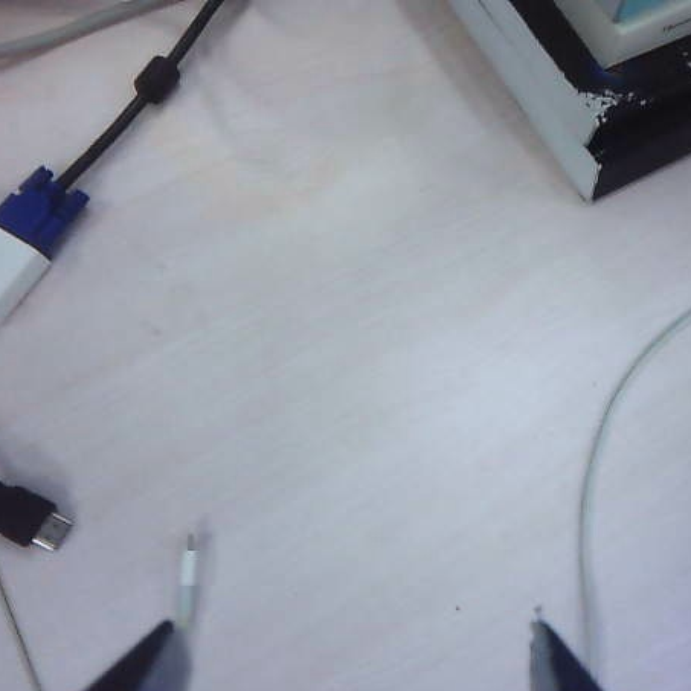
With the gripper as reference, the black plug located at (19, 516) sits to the left.
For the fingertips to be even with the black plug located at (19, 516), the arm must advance 6.1 inches.
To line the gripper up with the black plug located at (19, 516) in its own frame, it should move 6.2 inches left and 4.5 inches down.
